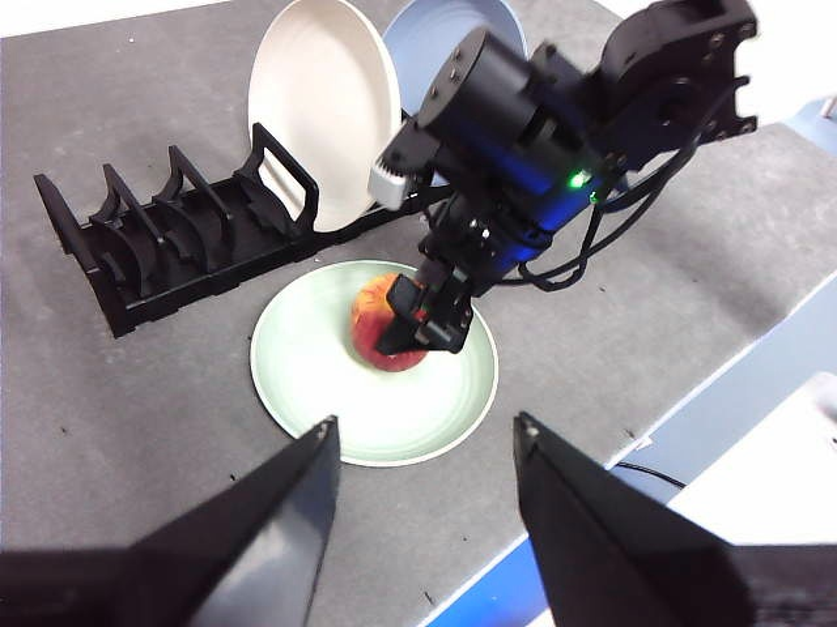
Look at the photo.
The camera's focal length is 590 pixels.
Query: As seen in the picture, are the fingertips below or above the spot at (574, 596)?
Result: Above.
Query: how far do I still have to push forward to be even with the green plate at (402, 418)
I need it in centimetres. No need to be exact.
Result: 30 centimetres.
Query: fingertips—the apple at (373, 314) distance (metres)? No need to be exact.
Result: 0.32 metres.
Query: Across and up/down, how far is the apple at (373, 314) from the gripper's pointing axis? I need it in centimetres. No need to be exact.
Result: Left 4 centimetres / down 9 centimetres.
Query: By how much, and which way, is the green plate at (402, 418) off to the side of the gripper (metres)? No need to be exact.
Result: Left 0.02 metres.
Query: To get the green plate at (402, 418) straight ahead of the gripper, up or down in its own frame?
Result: Down.
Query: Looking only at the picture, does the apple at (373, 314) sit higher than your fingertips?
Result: Yes.
